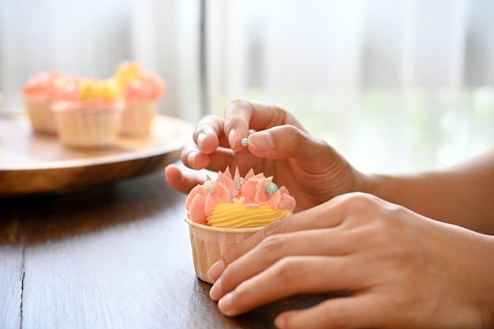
**Question:** How far does the paper cupcake liner seen at 212,244 lie from the point of view of this shot (mm)? Number only.
**Answer:** 556

**Question:** In three-dimensional space, how far apart are the cupcake seen at 231,214 and the pink frosting seen at 235,195 (mm)? Number only.
**Answer:** 27

**Question:** What's the distance from my viewpoint to the yellow frosting swirl seen at 244,215 (mm)? Number only.
**Answer:** 552

**Question:** Estimate depth: the pink frosting seen at 235,195. Use mm. Number only.
**Answer:** 577

**Question:** Range to the cupcake seen at 231,214 (mm)? Number only.
**Answer:** 551

**Question:** So how far away from us is the surface at 472,240 in this picture (mm)? Number only.
**Answer:** 537

**Question:** From where the camera stands, is the surface at 344,244 or the surface at 322,191 closer?
**Answer:** surface at 344,244

